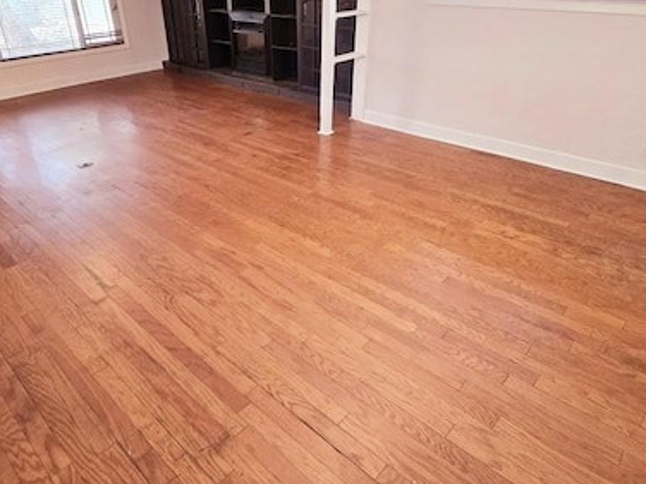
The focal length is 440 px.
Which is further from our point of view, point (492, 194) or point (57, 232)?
point (492, 194)

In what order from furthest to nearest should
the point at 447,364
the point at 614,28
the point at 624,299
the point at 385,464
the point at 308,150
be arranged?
the point at 308,150 > the point at 614,28 > the point at 624,299 > the point at 447,364 > the point at 385,464

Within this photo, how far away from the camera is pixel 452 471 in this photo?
153 centimetres

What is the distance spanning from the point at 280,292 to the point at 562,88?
104 inches

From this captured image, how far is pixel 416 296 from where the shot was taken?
225cm

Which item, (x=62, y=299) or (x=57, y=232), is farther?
(x=57, y=232)

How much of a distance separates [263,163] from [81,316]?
1.94 m

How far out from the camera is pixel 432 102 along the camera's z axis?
3.99 metres

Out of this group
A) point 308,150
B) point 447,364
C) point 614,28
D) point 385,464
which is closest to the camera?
point 385,464

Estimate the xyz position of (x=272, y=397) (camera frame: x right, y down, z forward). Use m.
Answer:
(-0.20, 0.58, 1.73)

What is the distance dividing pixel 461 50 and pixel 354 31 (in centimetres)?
112

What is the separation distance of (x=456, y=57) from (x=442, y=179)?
113 centimetres

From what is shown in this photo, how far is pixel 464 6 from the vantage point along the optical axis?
3.45 meters

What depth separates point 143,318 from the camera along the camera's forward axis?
205cm

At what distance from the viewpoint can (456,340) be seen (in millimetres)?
2013

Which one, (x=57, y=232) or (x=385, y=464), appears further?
(x=57, y=232)

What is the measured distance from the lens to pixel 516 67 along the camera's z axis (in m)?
3.43

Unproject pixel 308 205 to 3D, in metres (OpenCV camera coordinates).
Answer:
(-0.11, -0.26, 3.01)

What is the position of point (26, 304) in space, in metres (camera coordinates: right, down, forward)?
(-1.44, 0.30, 2.10)

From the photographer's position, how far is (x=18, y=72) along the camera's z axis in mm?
5220

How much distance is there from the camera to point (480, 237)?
8.94ft

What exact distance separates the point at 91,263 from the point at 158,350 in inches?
32.9

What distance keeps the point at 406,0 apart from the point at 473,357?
313cm
